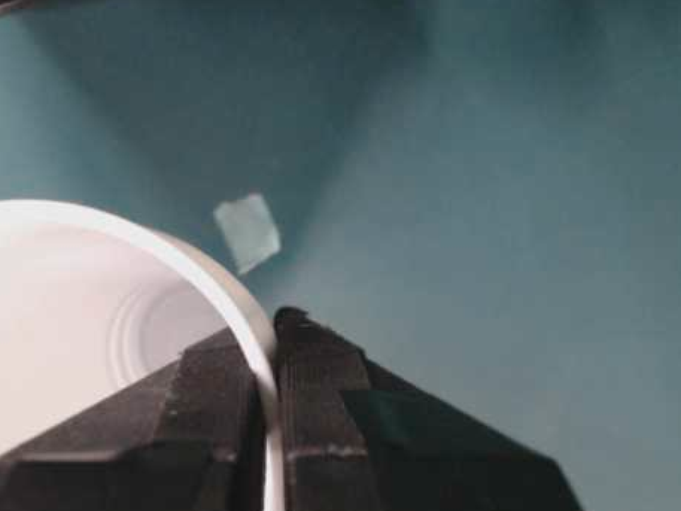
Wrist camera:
The point at (331, 33) lies at roughly 218 mm from the camera.
The segment joining the point at (629, 152) and the point at (394, 12) has a length of 64 mm.
The camera is separated from the point at (495, 358) by 236 mm.
Looking through the camera, the point at (540, 103) is about 219 mm away.
Relative to the camera, the point at (394, 12) sits at a depth of 216 mm.
The distance from the camera to the point at (499, 380) is 238 mm.
The distance from the camera to the point at (629, 152) comes out to 221 mm.
